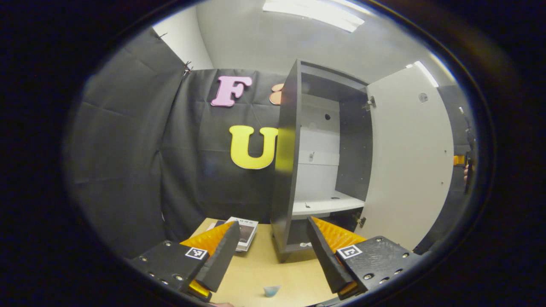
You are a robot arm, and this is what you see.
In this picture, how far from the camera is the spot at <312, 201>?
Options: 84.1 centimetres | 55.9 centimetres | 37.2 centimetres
55.9 centimetres
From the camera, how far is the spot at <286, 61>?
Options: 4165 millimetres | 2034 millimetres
2034 millimetres
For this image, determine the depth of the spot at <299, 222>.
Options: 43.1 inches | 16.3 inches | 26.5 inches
26.5 inches
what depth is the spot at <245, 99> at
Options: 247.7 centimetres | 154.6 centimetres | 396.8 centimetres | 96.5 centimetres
96.5 centimetres
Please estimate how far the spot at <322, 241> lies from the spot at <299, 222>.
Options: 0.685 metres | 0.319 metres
0.685 metres
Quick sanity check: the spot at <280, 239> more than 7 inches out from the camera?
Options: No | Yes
Yes
